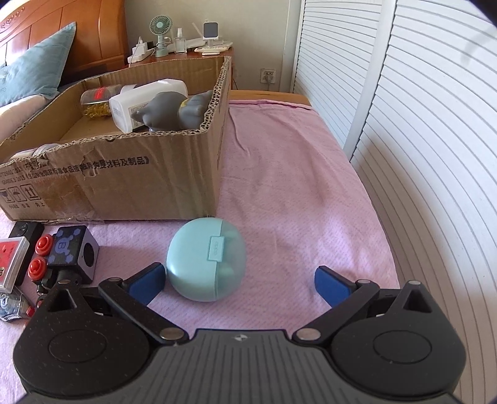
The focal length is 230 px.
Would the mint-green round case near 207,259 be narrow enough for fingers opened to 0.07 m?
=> yes
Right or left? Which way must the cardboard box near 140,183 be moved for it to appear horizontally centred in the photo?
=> right
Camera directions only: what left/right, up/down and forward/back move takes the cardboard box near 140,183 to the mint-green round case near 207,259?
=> right 0.046 m, then down 0.045 m, then back 0.011 m
